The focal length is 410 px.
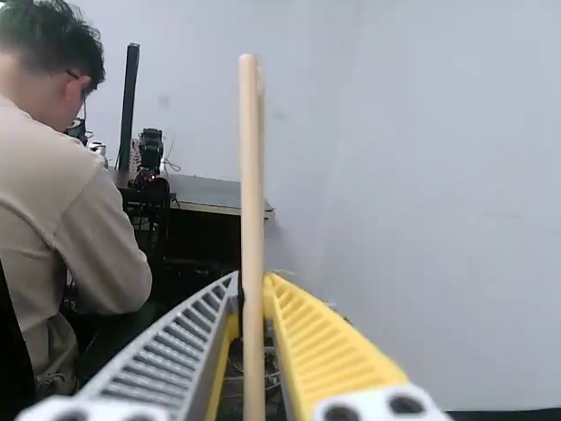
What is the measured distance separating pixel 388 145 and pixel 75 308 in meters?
0.925

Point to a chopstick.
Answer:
[252,176]

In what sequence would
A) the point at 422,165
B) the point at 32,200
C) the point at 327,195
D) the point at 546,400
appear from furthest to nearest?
1. the point at 327,195
2. the point at 422,165
3. the point at 546,400
4. the point at 32,200

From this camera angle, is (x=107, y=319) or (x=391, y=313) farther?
(x=391, y=313)

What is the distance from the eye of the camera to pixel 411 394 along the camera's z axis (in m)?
0.075

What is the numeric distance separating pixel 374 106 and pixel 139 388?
51.44 inches

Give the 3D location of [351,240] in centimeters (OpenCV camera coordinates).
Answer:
(23.5, 10.0, 136.7)

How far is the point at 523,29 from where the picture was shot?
85.0cm

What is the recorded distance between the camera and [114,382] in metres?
0.081

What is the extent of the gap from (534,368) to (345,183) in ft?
2.576

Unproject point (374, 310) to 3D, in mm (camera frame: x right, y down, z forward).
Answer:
(281, 300, 1238)

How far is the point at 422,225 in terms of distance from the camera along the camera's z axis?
1075mm

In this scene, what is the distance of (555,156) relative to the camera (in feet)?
2.546

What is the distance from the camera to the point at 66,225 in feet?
1.897

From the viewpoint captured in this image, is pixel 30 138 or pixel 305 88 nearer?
pixel 30 138

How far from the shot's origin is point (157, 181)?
3.696 feet

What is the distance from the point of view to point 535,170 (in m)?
0.809

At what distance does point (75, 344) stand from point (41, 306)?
5.19 inches
